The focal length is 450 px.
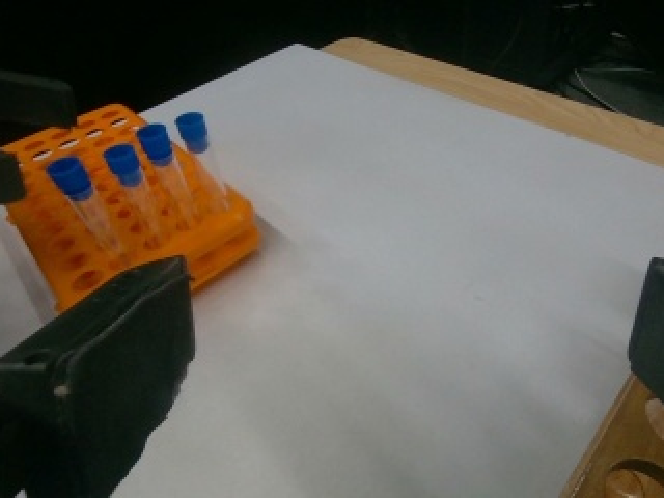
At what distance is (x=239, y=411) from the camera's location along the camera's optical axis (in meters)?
0.251

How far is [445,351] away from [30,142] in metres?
0.390

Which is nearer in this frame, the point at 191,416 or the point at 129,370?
the point at 129,370

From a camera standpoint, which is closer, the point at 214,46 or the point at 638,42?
the point at 214,46

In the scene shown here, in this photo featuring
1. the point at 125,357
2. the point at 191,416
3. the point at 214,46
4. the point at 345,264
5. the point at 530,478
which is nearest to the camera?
the point at 125,357

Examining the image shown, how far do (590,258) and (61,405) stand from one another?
0.308 metres

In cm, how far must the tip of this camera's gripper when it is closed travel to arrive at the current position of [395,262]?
20.3

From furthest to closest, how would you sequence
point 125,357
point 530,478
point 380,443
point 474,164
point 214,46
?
1. point 214,46
2. point 474,164
3. point 380,443
4. point 530,478
5. point 125,357

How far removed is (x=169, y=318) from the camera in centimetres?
7.7

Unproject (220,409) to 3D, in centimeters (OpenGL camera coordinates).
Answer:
(-6.1, -8.9, -25.4)

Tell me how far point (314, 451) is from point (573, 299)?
0.580 feet

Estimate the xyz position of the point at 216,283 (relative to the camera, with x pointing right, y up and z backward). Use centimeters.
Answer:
(-8.0, -2.4, -32.3)

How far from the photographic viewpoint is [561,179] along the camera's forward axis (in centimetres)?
34.7

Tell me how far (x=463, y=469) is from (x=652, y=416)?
0.101m

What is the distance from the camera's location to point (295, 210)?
36.8 centimetres

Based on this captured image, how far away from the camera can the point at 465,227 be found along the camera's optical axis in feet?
1.069

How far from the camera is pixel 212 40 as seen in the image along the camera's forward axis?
1.055m

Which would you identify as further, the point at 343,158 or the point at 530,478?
the point at 343,158

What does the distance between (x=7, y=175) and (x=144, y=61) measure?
2.862 feet

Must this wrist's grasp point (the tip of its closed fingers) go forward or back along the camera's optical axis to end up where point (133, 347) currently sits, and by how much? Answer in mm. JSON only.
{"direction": "back", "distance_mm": 42}

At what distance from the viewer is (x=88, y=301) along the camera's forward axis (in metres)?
0.071

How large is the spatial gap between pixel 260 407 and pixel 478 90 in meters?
0.424

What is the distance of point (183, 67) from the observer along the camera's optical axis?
3.340 feet

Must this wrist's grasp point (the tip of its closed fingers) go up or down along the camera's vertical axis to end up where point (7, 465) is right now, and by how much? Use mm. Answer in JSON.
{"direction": "down", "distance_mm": 19}

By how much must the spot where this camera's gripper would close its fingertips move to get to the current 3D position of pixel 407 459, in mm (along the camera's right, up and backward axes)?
(20, -97, -107)

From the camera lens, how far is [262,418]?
246mm

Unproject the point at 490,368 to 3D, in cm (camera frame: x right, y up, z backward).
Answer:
(8.8, -6.6, -24.4)
